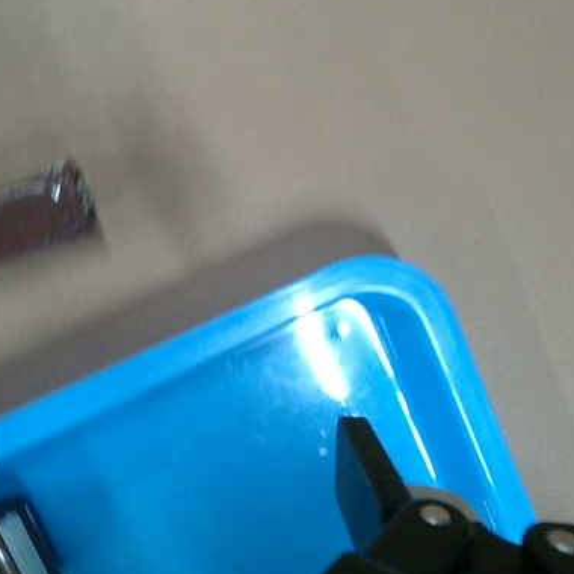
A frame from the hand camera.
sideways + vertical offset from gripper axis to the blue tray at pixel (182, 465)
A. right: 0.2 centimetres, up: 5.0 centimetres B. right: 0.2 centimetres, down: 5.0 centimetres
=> B
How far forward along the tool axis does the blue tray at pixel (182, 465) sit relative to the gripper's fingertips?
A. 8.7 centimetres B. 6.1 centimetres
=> A
